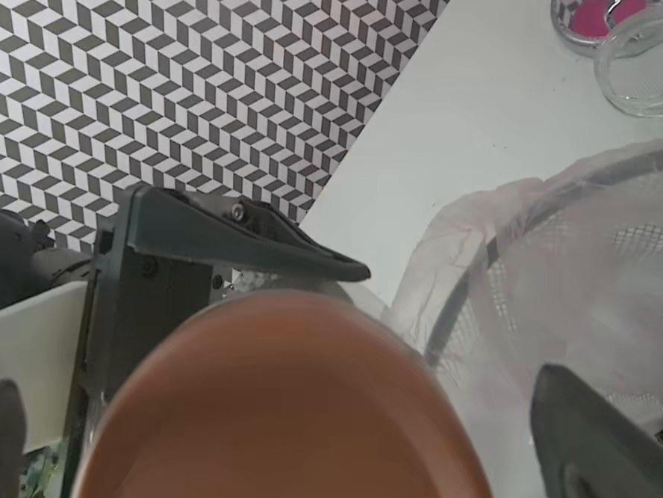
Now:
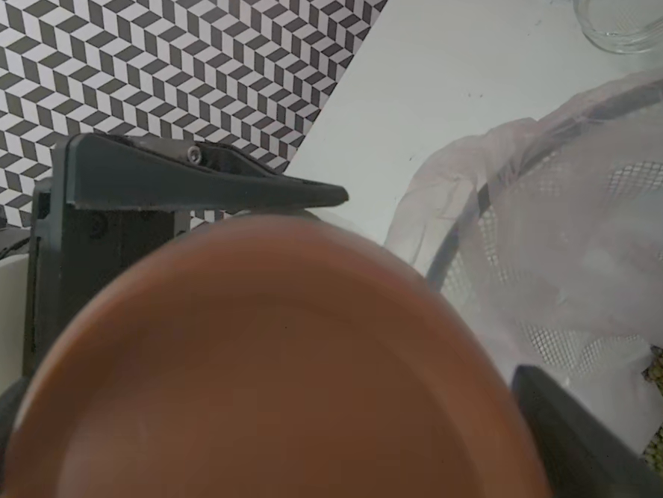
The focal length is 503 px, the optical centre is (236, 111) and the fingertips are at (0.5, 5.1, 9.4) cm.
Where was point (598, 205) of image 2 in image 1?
[603, 263]
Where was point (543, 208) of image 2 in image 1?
[550, 263]
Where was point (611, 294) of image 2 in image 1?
[618, 352]
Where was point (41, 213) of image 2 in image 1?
[103, 249]
